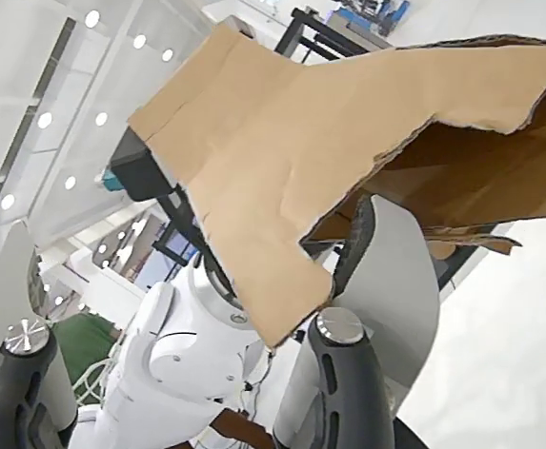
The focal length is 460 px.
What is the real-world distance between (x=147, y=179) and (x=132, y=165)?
0.038 ft

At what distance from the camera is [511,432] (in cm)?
36.4

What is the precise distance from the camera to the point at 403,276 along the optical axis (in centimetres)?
11.1

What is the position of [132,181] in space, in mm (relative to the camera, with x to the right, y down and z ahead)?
(-86, -24, 261)

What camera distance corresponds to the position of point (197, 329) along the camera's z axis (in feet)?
1.120

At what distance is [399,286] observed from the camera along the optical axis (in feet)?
0.356

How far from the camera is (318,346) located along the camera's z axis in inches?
3.57

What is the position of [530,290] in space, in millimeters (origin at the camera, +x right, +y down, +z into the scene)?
(224, 61, 441)

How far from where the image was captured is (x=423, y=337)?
0.101m

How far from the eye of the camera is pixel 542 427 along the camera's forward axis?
1.123 feet

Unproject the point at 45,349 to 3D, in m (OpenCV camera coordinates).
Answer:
(-0.046, 0.025, 0.085)

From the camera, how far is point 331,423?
3.05 inches

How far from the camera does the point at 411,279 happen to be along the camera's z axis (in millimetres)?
110
